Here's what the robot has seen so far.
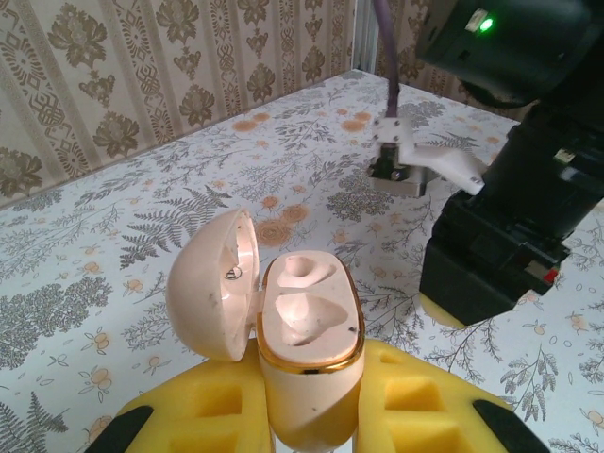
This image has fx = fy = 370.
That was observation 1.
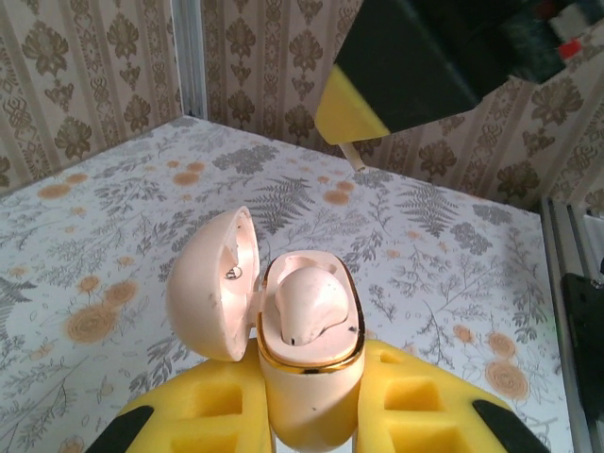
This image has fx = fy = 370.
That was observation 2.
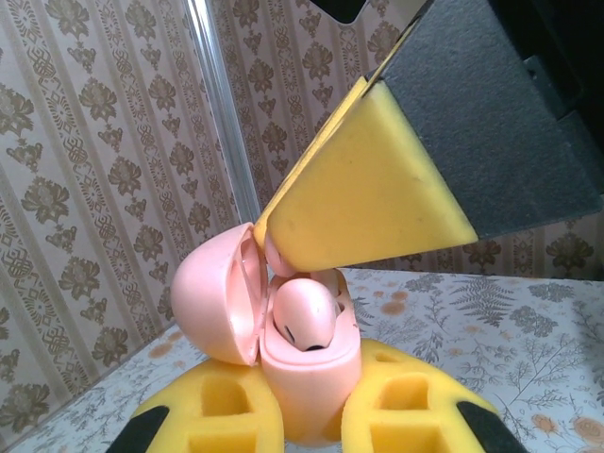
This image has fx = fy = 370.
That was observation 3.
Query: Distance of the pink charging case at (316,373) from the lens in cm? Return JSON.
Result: {"estimate_cm": 6.3}
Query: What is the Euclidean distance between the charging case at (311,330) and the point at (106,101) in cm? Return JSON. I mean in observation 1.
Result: {"estimate_cm": 56.5}
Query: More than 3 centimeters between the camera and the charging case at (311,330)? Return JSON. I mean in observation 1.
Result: {"estimate": true}
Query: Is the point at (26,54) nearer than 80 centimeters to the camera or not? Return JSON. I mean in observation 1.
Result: {"estimate": true}
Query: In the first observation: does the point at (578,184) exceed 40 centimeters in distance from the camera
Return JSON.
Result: {"estimate": false}
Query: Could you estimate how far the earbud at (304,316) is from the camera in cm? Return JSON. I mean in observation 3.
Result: {"estimate_cm": 6.7}
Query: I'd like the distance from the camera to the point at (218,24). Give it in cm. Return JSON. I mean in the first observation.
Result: {"estimate_cm": 58.5}
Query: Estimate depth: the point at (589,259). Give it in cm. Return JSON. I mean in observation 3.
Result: {"estimate_cm": 63.0}
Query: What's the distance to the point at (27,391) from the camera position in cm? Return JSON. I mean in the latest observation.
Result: {"estimate_cm": 53.9}
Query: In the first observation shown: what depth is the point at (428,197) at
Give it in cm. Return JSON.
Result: {"estimate_cm": 47.2}
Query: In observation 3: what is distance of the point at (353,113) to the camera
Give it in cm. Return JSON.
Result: {"estimate_cm": 6.8}
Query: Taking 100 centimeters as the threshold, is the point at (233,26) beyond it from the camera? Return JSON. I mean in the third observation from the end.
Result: {"estimate": false}
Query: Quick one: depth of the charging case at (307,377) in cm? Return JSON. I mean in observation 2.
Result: {"estimate_cm": 6.5}
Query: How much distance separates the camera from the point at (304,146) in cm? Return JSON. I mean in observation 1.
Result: {"estimate_cm": 56.4}
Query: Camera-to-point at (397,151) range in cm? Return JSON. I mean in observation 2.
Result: {"estimate_cm": 70.4}
